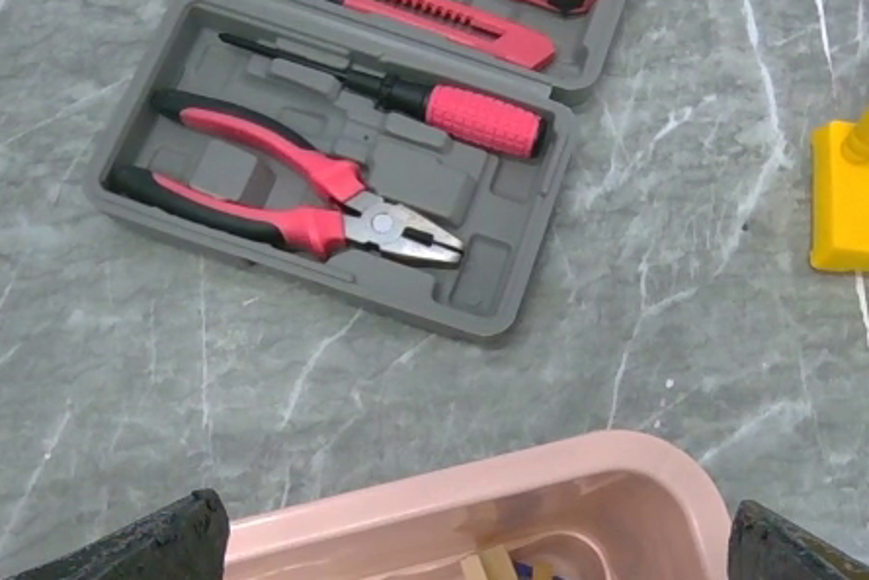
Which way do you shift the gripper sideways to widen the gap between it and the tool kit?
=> Right.
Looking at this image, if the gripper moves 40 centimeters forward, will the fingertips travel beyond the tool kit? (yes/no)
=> Yes.
